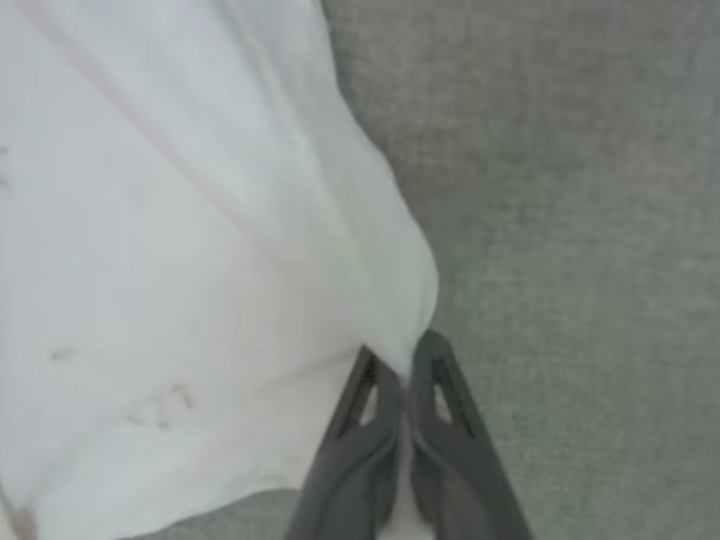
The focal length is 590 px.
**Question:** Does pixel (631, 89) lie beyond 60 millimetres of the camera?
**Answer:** Yep.

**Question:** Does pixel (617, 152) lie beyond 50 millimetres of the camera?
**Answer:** Yep.

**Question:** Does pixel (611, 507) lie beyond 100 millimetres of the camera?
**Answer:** Yep.

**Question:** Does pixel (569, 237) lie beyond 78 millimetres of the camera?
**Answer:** Yep.

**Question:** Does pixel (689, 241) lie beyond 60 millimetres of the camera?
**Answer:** Yep.

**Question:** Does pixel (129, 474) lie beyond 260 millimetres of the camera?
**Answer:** Nope.

